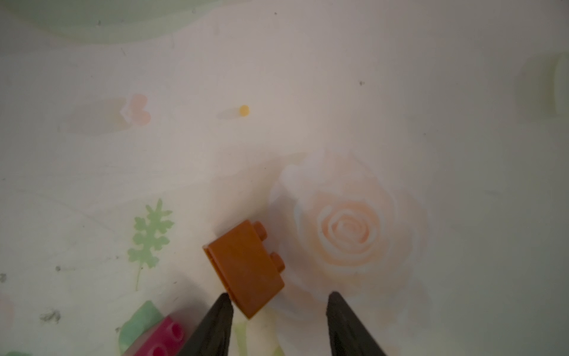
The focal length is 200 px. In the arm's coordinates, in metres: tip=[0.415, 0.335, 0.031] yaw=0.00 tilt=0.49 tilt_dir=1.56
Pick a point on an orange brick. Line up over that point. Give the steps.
Orange brick: at (246, 268)
Where the gripper would land: (280, 292)
Gap right in the picture ≈ -0.017 m
Gap up in the picture ≈ 0.013 m
Picture right, in the arm's axes = (cos(yaw), sin(yaw)) = (cos(0.00), sin(0.00)) = (1.000, 0.000)
Picture up, in the arm's axes = (-sin(yaw), cos(yaw)) = (0.000, 1.000)
Move = gap right × picture right + gap up × picture up = -0.017 × (1.000, 0.000) + 0.013 × (0.000, 1.000) = (-0.017, 0.013) m
New position = tip + move = (0.415, 0.335) + (-0.017, 0.013) = (0.398, 0.348) m
Distance to move = √((-0.017)² + 0.013²) = 0.021 m
Lined up before moving (within 0.02 m)? 0.021 ≥ 0.02, so no
